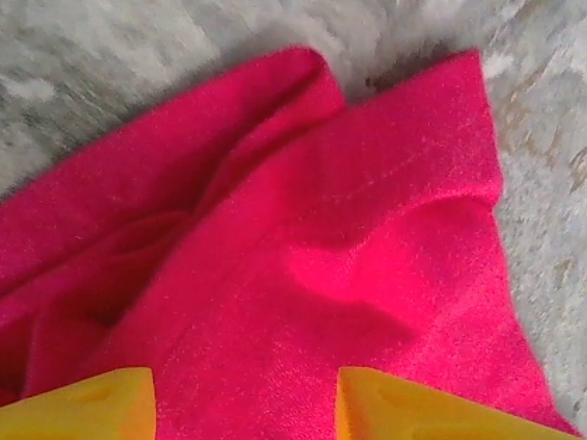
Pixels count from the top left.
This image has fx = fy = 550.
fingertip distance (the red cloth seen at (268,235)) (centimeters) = 3.7
